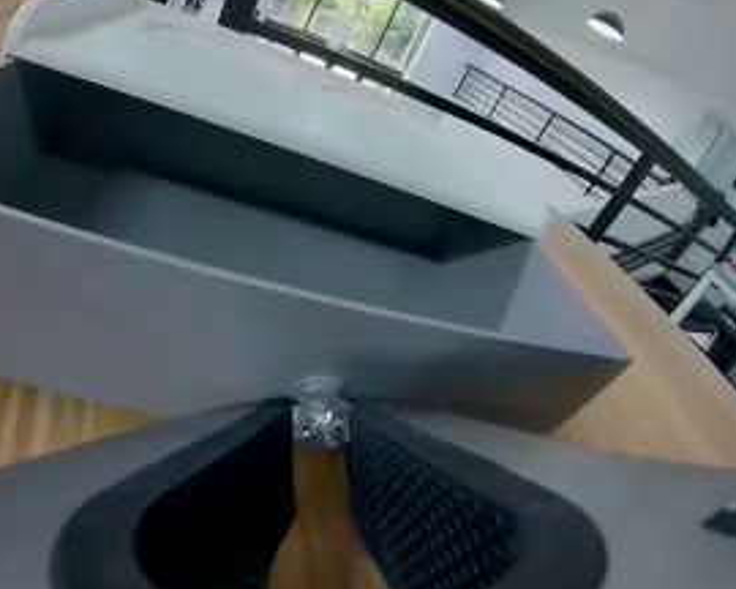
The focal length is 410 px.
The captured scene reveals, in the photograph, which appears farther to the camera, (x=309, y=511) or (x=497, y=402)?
(x=497, y=402)

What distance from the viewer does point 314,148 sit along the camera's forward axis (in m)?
0.15

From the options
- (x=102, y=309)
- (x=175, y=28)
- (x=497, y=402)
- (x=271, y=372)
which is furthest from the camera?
(x=175, y=28)

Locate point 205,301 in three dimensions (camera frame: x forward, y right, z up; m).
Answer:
(0.103, -0.042, -0.003)

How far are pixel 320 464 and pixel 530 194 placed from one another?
0.542 feet

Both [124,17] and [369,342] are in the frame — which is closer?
[369,342]

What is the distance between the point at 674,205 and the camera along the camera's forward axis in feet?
15.57

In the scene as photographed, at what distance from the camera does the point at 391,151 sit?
0.595 ft

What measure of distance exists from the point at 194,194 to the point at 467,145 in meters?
0.17

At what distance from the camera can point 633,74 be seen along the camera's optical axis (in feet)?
17.27

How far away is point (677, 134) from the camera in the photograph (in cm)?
523.7

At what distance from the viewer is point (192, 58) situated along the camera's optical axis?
0.15m

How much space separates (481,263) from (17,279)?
21.6 cm

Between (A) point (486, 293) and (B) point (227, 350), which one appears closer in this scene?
(B) point (227, 350)

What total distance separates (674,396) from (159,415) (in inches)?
14.96

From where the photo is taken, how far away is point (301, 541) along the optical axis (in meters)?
0.12

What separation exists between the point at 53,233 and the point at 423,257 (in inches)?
7.97

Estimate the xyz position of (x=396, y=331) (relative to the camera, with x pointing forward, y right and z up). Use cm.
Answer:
(12.0, 0.8, -1.1)

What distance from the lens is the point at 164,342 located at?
109 mm

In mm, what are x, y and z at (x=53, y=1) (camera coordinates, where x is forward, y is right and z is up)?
(99, -114, 102)

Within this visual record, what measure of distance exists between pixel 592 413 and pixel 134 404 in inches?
9.70

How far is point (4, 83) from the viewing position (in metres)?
0.10

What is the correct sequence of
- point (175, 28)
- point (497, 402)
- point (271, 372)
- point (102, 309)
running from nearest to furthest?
point (102, 309) < point (271, 372) < point (497, 402) < point (175, 28)
